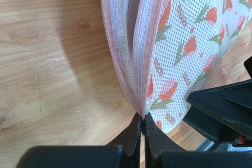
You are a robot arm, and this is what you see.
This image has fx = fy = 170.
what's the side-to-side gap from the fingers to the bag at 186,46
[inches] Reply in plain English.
The left/right displacement of the bag at 186,46 relative to the tool tip is 1.7 inches right.
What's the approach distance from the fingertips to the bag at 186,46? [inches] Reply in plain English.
The along-axis distance from the fingertips to the bag at 186,46 works out to 2.6 inches.
